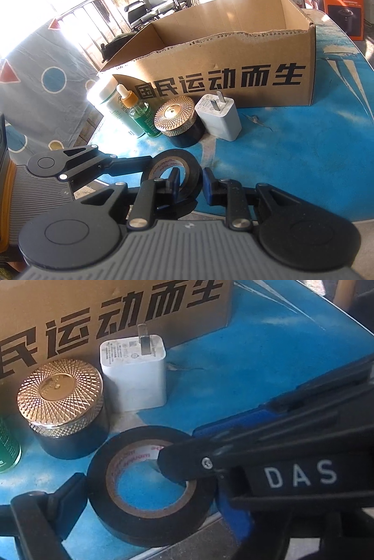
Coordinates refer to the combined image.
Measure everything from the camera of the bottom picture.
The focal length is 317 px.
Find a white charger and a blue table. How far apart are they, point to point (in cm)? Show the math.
White charger: pixel (134, 373), depth ≈ 21.3 cm
Blue table: pixel (276, 354), depth ≈ 28.0 cm
Offset in the image plane ≈ 13.2 cm
Depth offset = 28.0 − 21.3 = 6.7 cm
Straight-line distance = √(offset in the image plane² + depth offset²) = √(13.2² + 6.7²) = 14.8 cm
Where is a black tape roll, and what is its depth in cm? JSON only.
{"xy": [149, 489], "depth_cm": 20.0}
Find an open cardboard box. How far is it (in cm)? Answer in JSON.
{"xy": [73, 286], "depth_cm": 19.4}
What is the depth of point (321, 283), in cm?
132.3
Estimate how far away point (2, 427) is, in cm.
19.5
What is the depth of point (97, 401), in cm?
19.9
